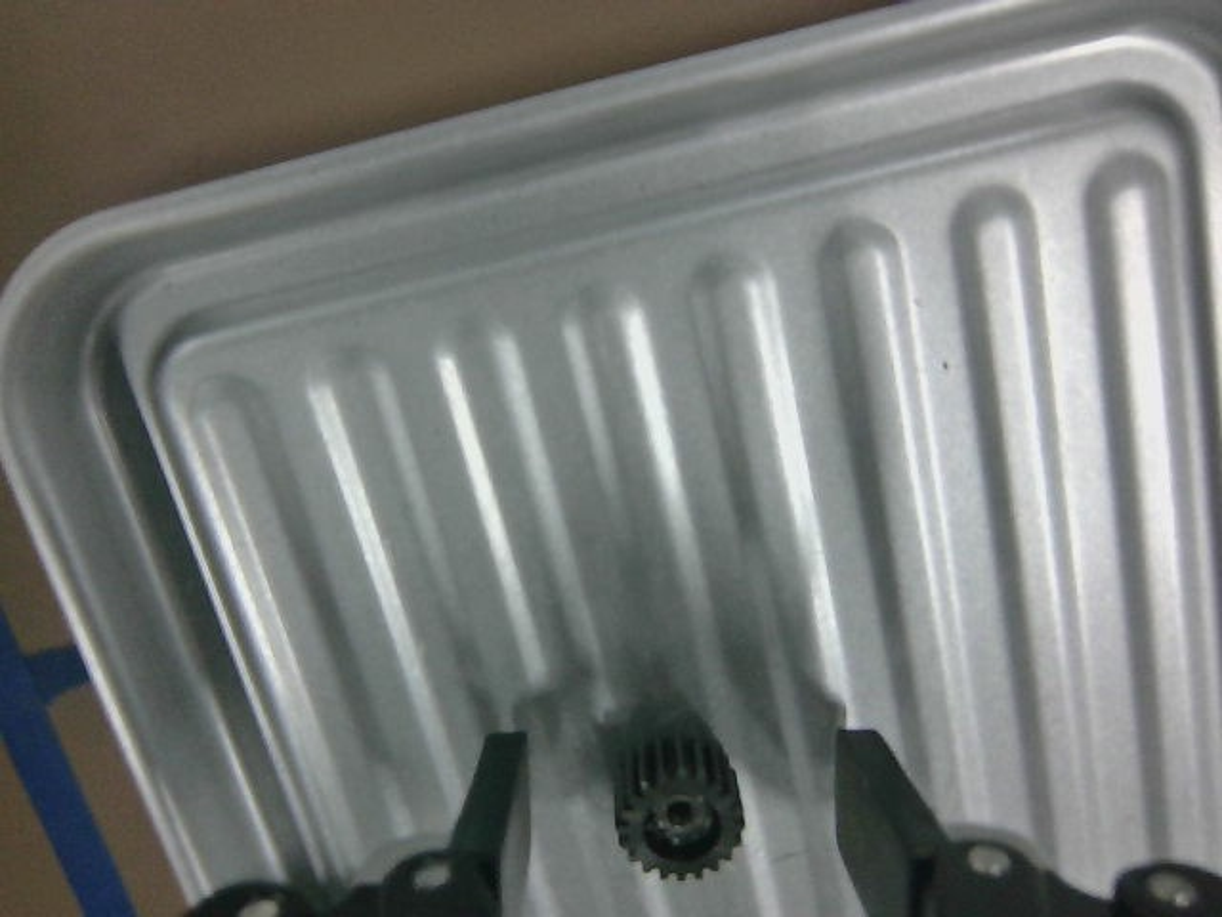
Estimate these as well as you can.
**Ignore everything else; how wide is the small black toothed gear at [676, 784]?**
About 2.0 centimetres, judging by the image.

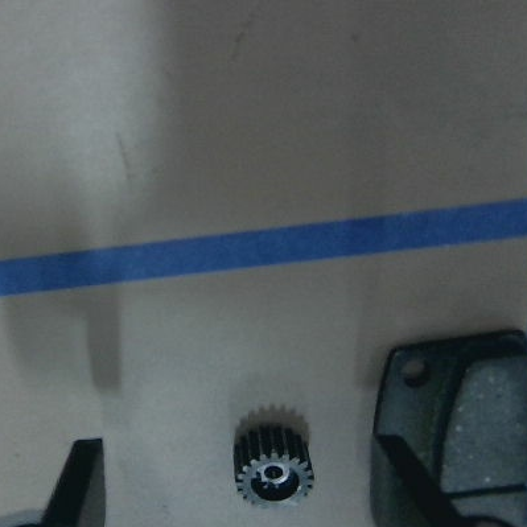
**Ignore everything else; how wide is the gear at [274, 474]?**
About 2.0 centimetres, judging by the image.

